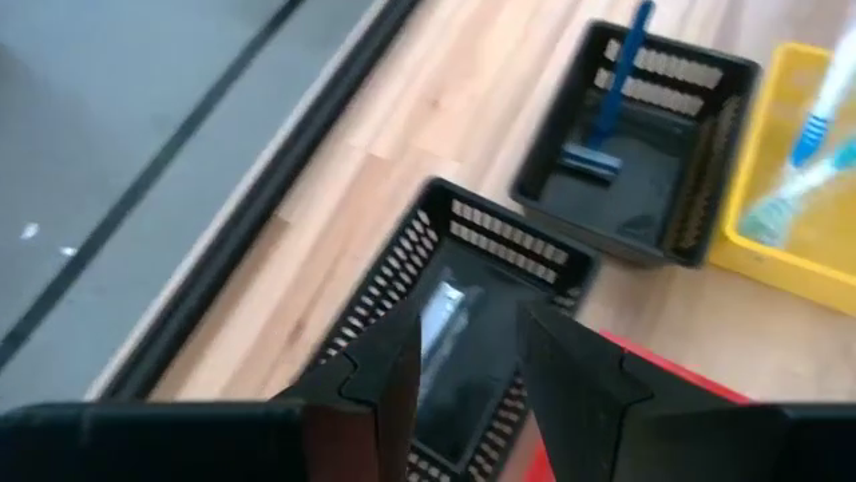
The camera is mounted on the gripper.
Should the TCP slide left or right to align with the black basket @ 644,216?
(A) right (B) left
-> (A)
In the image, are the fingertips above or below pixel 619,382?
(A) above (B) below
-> (A)
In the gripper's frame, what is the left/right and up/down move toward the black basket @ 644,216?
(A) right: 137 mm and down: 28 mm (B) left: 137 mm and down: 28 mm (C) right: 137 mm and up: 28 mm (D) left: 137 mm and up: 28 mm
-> (A)
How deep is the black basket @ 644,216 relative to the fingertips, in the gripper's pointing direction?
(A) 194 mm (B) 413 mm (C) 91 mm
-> (A)
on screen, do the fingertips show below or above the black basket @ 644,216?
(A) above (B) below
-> (B)
